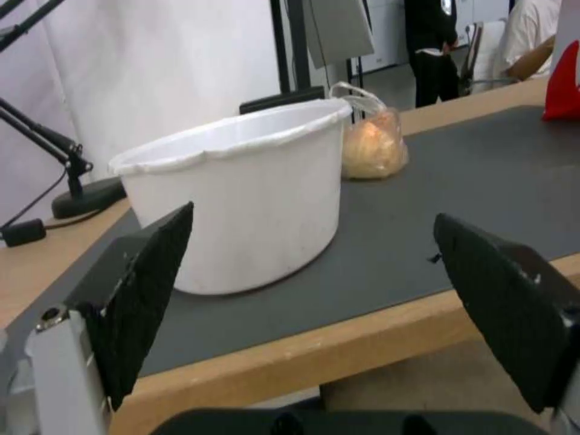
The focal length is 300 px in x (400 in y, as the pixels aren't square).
[request] How far is the surface at (x=38, y=157) located from the surface at (x=230, y=253) (metres)? Digits only.
[reply] 0.788
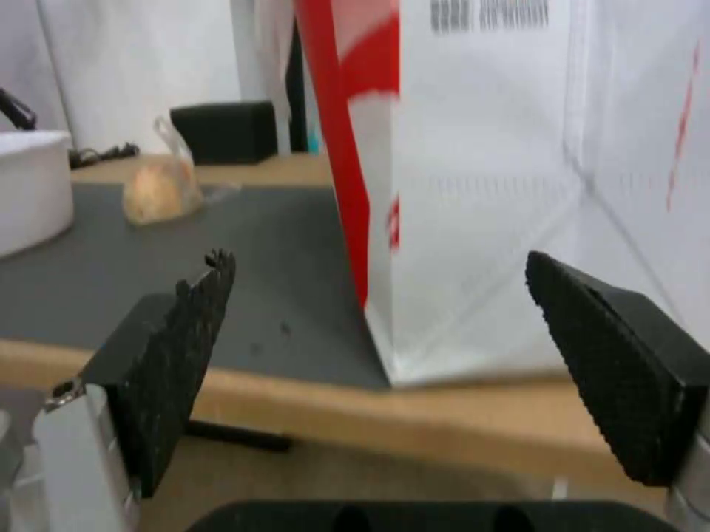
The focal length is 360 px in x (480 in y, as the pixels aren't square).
[request] How far is the surface at (x=258, y=324) located from the surface at (x=638, y=35) (metres)? Digits only.
[reply] 0.272
